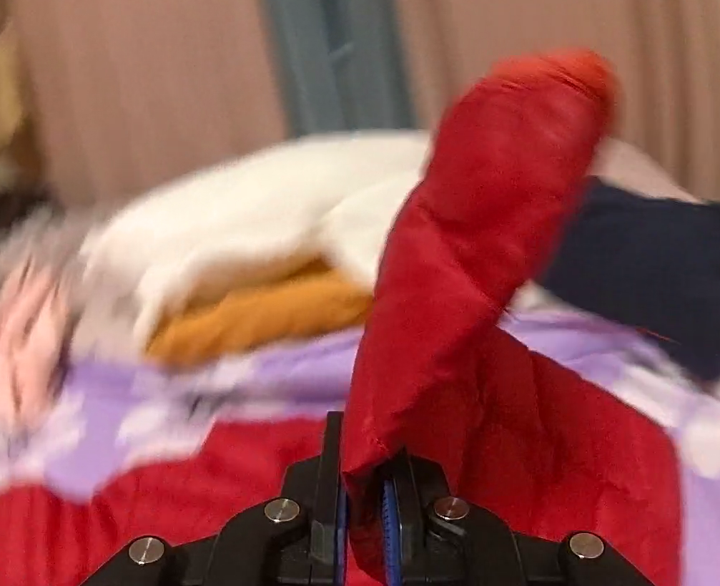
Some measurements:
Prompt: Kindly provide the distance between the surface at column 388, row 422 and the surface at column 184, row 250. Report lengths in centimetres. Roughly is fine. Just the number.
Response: 55

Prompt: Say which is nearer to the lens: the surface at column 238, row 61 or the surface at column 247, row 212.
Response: surface at column 247, row 212

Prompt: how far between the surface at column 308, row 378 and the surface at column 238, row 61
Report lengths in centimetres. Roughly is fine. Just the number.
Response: 100

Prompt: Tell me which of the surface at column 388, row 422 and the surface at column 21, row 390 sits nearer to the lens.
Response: surface at column 388, row 422

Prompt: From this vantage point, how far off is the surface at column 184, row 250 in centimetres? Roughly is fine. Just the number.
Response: 57

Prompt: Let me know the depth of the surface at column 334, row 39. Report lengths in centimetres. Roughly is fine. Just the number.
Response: 108

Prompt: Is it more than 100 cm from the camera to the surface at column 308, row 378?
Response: Nope

